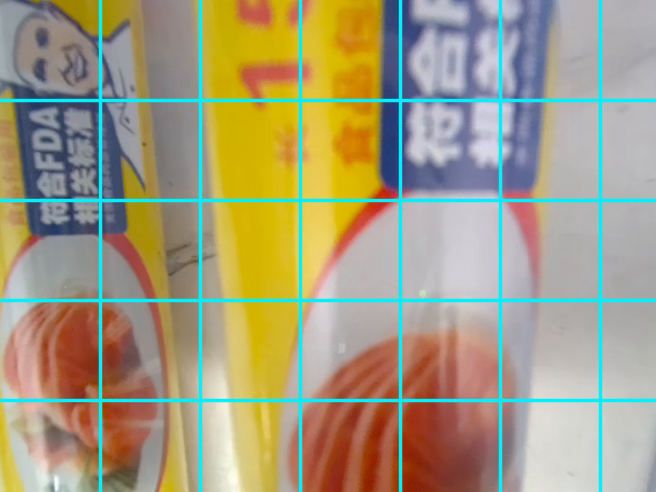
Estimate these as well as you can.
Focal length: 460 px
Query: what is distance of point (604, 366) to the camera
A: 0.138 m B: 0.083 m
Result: A
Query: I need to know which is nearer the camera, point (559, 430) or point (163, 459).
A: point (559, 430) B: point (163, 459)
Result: B
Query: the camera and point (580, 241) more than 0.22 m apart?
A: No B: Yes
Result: A
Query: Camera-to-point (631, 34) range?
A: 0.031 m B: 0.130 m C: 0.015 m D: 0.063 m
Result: B
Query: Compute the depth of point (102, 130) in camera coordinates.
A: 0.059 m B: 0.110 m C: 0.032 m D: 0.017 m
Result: B
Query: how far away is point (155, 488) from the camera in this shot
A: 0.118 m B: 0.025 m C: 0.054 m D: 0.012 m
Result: A
